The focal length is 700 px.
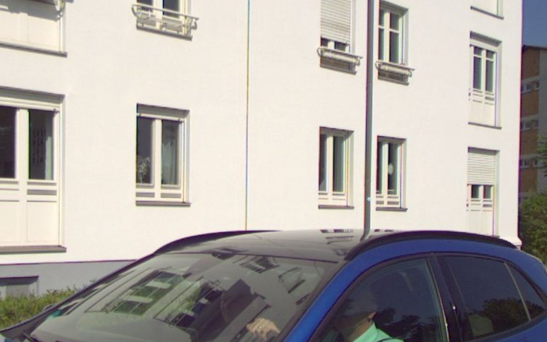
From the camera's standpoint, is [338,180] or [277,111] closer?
[277,111]

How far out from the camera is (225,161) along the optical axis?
12.5 meters

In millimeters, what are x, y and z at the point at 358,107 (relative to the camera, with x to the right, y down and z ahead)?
(1715, -1246, 15163)

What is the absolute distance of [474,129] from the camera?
18.3 metres

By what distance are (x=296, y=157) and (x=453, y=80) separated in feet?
19.1

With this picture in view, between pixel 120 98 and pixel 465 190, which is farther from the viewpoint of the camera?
pixel 465 190

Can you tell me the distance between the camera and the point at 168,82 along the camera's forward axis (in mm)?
11579

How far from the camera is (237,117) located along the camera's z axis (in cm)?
1268

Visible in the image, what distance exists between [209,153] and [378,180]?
188 inches

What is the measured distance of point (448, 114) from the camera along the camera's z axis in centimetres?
1762

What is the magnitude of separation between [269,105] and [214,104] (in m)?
1.36

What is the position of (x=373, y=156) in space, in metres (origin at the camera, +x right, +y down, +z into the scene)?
(2.10, -0.29, 15.52)

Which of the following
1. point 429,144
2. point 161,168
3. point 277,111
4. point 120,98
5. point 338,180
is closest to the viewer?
point 120,98

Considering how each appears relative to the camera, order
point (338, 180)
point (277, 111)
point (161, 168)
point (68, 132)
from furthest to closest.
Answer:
point (338, 180) > point (277, 111) > point (161, 168) > point (68, 132)

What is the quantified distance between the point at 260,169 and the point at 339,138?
9.98ft

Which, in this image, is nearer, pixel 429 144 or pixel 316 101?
pixel 316 101

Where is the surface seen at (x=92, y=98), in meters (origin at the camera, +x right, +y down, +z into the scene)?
(-2.76, -1.07, 10.55)

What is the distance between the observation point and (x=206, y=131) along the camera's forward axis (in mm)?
12129

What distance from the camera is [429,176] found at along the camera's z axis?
17.0 m

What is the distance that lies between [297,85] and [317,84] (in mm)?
593

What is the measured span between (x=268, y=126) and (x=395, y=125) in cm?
398

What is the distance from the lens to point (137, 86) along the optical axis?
11101 millimetres

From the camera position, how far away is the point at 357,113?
15164 mm
